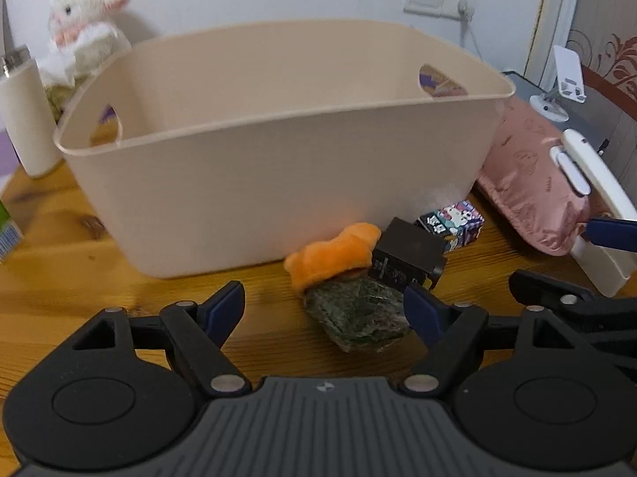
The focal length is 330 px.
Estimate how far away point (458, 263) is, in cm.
23.5
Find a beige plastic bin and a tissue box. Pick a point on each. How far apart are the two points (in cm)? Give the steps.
Beige plastic bin: pixel (264, 138), depth ≈ 14.3 cm
Tissue box: pixel (458, 224), depth ≈ 23.1 cm
Difference in the image plane ≈ 13.2 cm
Depth difference = 23.1 - 14.3 = 8.8 cm
Straight-line distance = √(difference in the image plane² + depth difference²) = √(13.2² + 8.8²) = 15.9 cm
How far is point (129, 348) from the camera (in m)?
0.068
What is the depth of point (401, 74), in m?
0.330
